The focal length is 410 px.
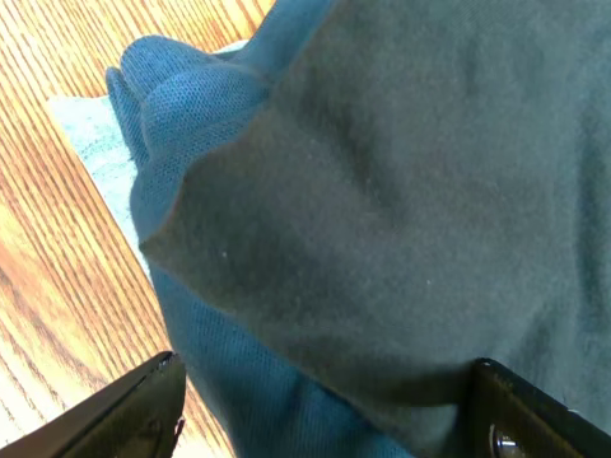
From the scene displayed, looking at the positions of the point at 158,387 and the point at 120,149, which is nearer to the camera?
the point at 158,387

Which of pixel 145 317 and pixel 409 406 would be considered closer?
pixel 409 406

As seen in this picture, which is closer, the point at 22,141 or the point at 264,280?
the point at 264,280

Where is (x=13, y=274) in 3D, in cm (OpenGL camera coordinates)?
(-11.2, -1.7, -16.4)

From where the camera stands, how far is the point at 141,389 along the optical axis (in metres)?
0.071

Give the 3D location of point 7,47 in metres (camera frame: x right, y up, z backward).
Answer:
(-0.122, 0.075, -0.176)

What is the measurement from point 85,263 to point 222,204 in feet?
0.333

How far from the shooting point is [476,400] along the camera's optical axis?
2.84 inches

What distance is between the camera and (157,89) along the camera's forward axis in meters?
0.113

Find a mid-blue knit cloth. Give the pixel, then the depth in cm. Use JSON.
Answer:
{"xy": [197, 121], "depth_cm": 10.9}

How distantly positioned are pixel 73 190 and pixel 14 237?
27mm

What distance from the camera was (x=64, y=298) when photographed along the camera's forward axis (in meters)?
0.168

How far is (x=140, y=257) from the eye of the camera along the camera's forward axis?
0.175 metres

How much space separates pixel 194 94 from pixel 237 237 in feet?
0.135

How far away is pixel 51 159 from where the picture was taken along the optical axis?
0.173 meters

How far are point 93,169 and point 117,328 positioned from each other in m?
0.064

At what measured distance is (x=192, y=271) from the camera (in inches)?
3.90

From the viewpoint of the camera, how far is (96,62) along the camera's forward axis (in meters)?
0.185
